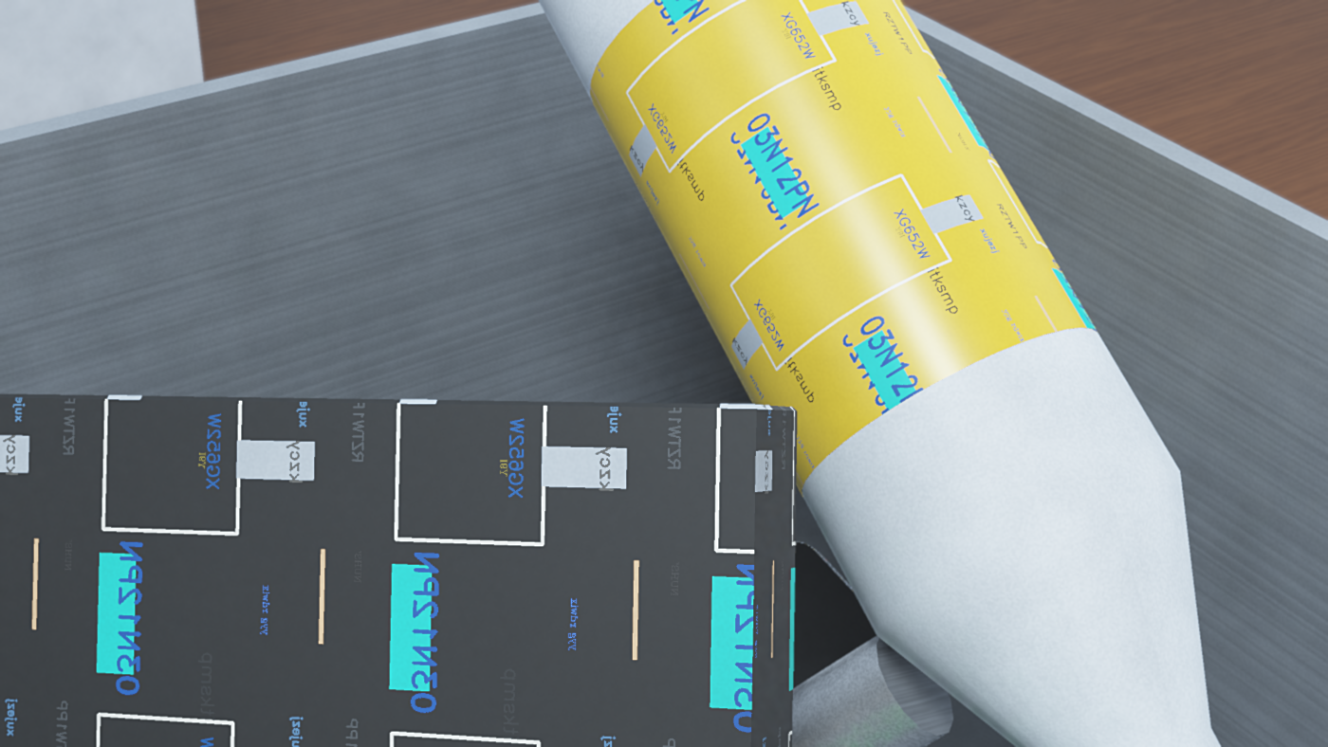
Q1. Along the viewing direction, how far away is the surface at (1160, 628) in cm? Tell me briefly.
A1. In this image, the depth of the surface at (1160, 628) is roughly 44.1 cm.

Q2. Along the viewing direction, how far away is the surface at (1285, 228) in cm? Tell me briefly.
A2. In this image, the depth of the surface at (1285, 228) is roughly 51.0 cm.

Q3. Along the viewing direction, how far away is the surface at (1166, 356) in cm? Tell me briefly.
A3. In this image, the depth of the surface at (1166, 356) is roughly 55.9 cm.

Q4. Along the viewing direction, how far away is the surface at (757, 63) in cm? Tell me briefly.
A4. In this image, the depth of the surface at (757, 63) is roughly 46.8 cm.

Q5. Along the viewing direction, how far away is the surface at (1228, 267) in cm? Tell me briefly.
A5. In this image, the depth of the surface at (1228, 267) is roughly 53.0 cm.

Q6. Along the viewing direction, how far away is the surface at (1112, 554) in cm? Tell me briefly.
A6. In this image, the depth of the surface at (1112, 554) is roughly 43.7 cm.

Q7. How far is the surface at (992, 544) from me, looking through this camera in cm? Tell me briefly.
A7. The surface at (992, 544) lies at roughly 43.5 cm from the camera.

